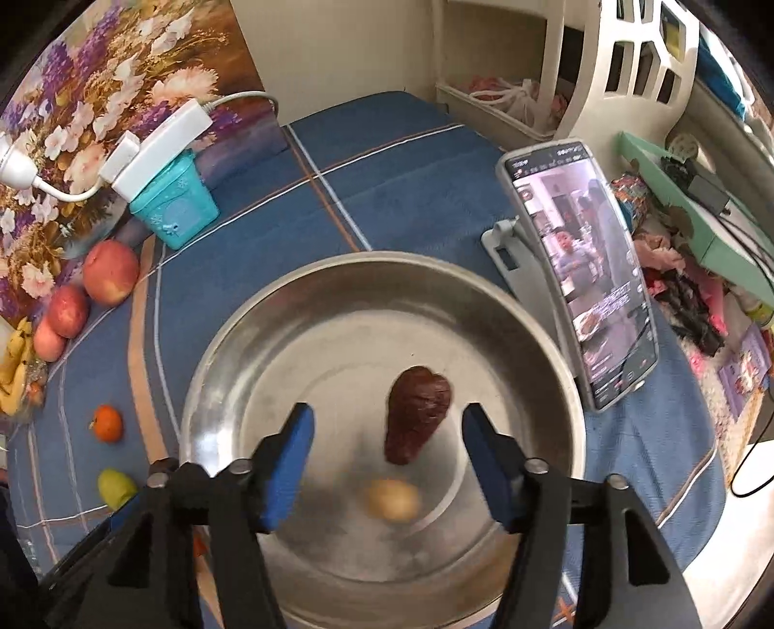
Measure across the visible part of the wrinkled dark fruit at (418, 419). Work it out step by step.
Actual size ≈ 2.9 cm
Edge pixels: (387, 406), (437, 427)
Size in the image = √((437 − 387)² + (427 − 406)²) = 54 px
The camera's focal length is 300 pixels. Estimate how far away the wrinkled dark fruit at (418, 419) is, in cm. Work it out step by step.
Depth = focal length × actual size / size in the image = 300 × 2.9 / 54 = 16.1 cm
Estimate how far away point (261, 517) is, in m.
0.061
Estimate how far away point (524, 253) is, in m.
0.199
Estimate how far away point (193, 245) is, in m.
0.261
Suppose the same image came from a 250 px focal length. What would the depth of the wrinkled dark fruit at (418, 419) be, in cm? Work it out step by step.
Depth = focal length × actual size / size in the image = 250 × 2.9 / 54 = 13.4 cm
